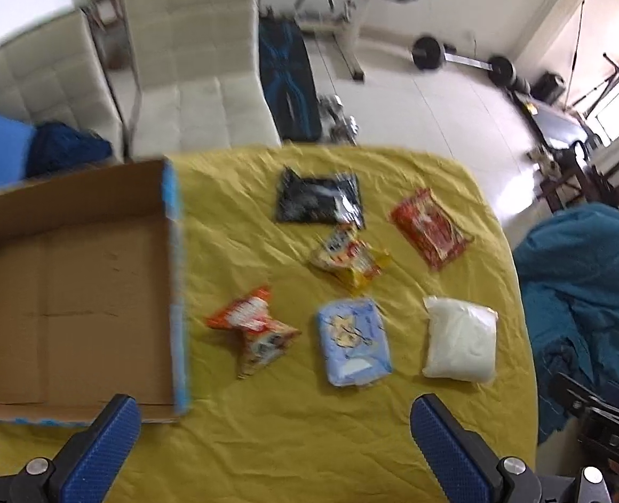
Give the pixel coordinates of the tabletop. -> (272,498)
